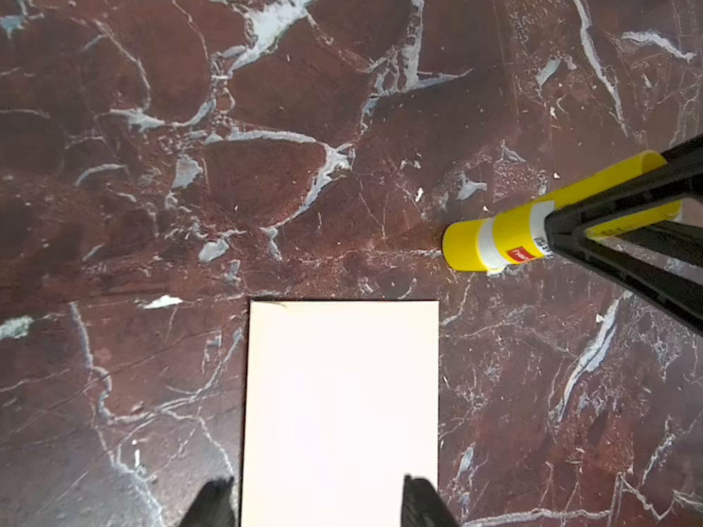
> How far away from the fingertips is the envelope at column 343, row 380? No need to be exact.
~13 cm
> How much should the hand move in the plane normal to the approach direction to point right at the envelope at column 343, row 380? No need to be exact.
right 1 cm; down 7 cm
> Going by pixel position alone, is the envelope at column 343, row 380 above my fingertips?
yes
